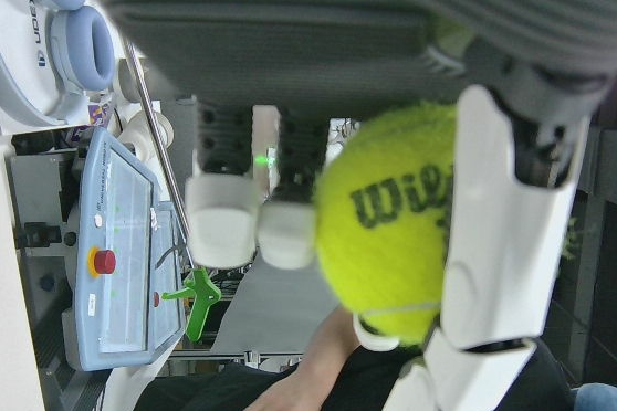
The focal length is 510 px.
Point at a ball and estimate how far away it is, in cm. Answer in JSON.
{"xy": [385, 192], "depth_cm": 10.8}
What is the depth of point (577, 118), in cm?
7.3
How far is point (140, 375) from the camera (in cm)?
99.9
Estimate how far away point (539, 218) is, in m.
0.079
